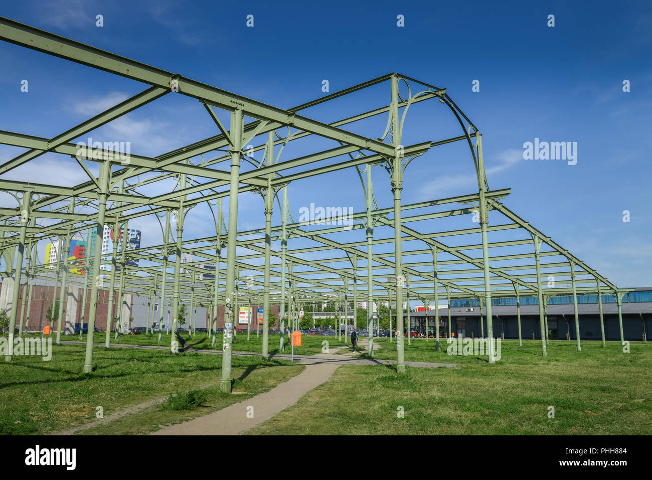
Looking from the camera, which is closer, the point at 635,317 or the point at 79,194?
the point at 79,194

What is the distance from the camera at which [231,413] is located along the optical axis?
894 centimetres

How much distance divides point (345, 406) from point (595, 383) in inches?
355

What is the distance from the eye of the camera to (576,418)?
8469mm

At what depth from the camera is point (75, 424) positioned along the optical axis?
26.0ft

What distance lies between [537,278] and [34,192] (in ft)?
97.3

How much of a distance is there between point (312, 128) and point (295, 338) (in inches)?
472

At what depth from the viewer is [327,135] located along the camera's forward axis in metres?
14.0

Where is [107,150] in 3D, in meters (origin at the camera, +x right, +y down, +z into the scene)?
(-8.27, -3.40, 15.53)

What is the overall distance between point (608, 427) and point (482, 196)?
14.4 metres

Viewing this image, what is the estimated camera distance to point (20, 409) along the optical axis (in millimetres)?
8844

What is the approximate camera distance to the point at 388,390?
38.9ft

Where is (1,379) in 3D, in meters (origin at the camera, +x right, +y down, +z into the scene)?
(-10.05, 4.32, 12.72)

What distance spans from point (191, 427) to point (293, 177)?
549 inches

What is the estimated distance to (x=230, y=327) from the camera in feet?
36.4

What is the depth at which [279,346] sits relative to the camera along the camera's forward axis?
32.6 m

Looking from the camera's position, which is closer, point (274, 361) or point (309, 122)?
point (309, 122)

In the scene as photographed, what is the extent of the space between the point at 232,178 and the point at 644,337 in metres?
71.7

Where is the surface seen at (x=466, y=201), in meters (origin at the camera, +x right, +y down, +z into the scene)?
(7.41, -2.01, 21.67)

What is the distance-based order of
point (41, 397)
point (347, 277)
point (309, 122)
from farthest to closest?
point (347, 277), point (309, 122), point (41, 397)

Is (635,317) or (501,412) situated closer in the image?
(501,412)

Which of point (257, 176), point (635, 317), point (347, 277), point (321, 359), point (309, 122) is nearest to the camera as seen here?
point (309, 122)

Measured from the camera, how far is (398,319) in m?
14.0
